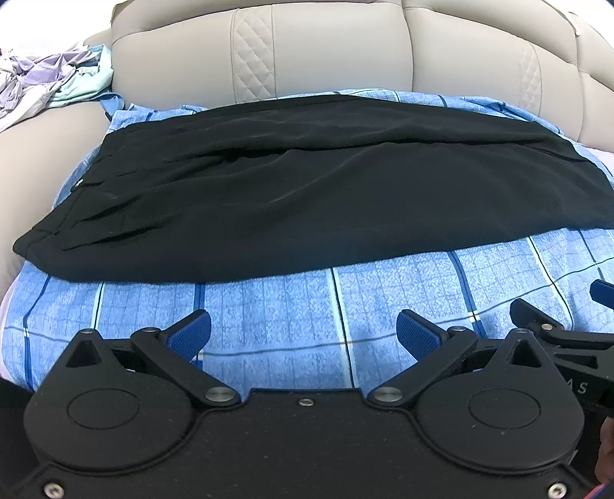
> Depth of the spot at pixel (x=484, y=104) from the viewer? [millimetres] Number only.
493
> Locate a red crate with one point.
not in the image
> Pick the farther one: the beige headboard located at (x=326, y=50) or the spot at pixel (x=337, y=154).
beige headboard located at (x=326, y=50)
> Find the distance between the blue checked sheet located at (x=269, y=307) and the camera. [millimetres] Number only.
197
